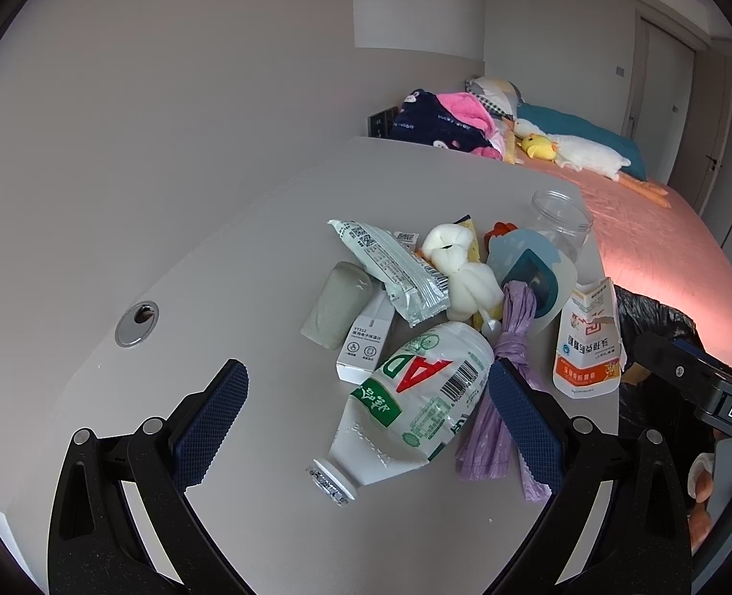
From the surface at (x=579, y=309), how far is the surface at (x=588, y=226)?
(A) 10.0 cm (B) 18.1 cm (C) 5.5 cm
A

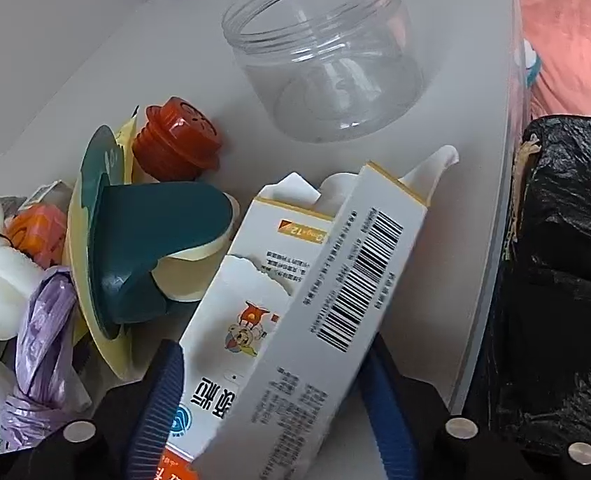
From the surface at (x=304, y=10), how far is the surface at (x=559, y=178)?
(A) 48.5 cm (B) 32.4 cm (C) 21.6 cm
C

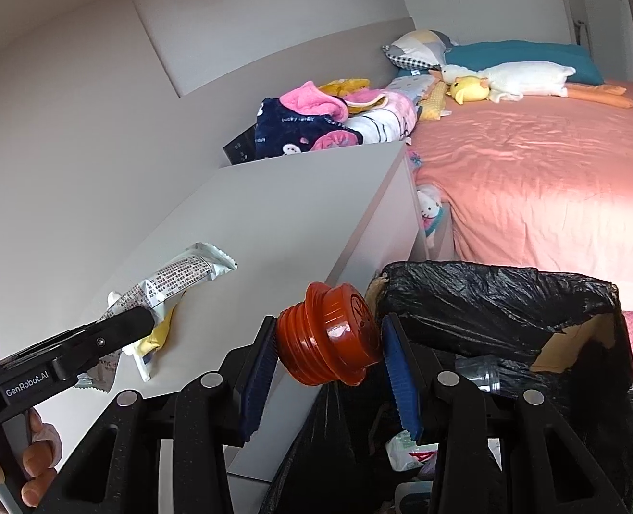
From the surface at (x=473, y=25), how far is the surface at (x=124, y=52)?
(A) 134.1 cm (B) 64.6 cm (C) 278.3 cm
C

